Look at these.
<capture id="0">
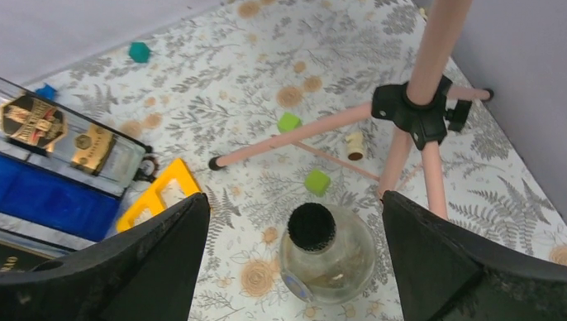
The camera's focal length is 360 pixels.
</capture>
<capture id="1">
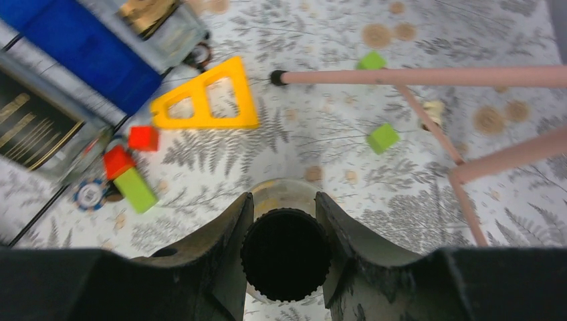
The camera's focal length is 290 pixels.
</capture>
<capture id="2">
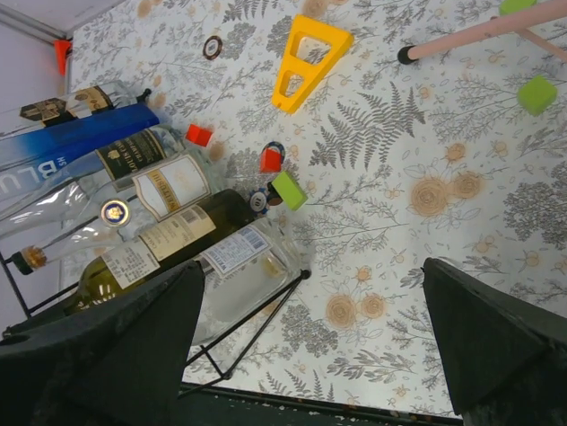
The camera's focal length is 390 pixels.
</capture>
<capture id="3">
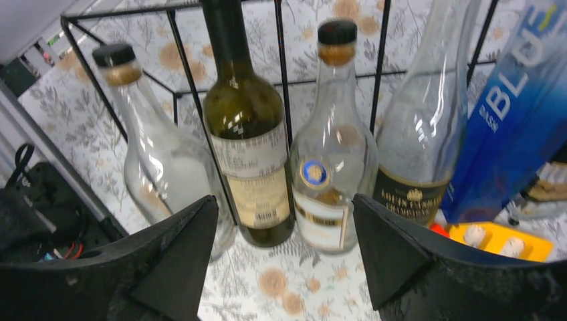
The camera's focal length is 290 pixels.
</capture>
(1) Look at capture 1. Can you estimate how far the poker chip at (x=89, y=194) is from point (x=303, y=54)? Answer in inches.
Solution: Approx. 12.6 in
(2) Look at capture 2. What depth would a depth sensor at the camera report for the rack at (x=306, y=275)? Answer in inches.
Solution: Approx. 19.6 in
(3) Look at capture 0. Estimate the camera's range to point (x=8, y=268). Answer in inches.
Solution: Approx. 15.9 in
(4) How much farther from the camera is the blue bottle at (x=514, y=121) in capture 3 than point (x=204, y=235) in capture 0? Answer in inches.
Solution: 4.0 in
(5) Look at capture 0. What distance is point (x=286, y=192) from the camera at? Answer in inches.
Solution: Approx. 19.3 in
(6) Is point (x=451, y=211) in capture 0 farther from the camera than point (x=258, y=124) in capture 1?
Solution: Yes
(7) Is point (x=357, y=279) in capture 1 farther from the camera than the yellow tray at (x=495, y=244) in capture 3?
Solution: No
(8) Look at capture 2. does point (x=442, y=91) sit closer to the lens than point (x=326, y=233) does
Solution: Yes
